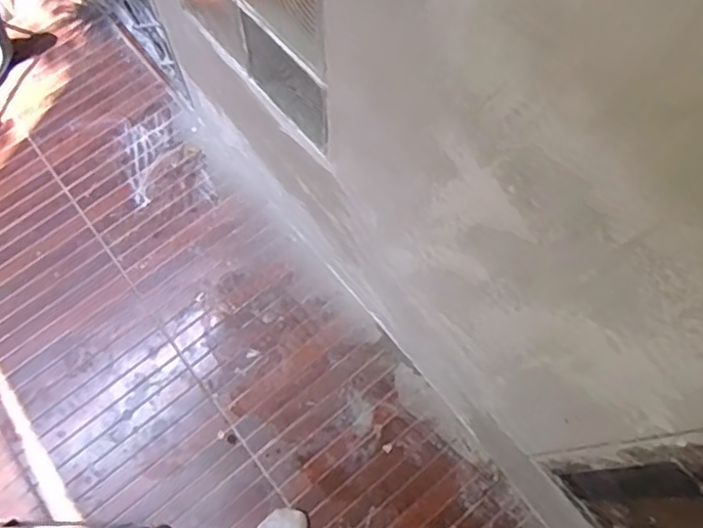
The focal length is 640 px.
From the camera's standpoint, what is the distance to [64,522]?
4.289 feet

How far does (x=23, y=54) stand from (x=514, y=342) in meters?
1.435

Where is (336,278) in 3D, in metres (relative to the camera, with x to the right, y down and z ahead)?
(-0.035, 0.029, 1.436)

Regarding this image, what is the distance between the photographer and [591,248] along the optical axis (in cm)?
57.8

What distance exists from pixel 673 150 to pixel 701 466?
1.235ft

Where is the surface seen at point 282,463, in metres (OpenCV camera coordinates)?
(-0.146, 0.410, 1.348)

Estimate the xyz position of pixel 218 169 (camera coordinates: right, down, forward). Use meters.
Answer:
(-0.324, -0.230, 1.524)

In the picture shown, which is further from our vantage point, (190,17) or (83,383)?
(83,383)

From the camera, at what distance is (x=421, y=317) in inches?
44.84

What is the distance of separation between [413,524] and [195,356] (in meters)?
0.574

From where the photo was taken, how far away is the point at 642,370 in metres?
0.637

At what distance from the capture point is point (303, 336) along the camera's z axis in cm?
142.5

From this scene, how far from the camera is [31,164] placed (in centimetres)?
153.1

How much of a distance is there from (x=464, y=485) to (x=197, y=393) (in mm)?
591

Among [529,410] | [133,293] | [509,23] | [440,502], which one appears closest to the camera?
[509,23]

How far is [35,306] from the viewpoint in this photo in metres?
1.435

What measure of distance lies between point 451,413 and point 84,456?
0.771 m

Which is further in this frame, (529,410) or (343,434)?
(343,434)

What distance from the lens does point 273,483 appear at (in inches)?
52.46

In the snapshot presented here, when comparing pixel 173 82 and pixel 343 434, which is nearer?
pixel 343 434

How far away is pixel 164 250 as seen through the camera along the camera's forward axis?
1.491 m

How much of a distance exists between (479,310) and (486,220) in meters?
0.217

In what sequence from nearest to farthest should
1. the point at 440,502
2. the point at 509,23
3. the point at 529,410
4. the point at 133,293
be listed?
the point at 509,23 < the point at 529,410 < the point at 440,502 < the point at 133,293
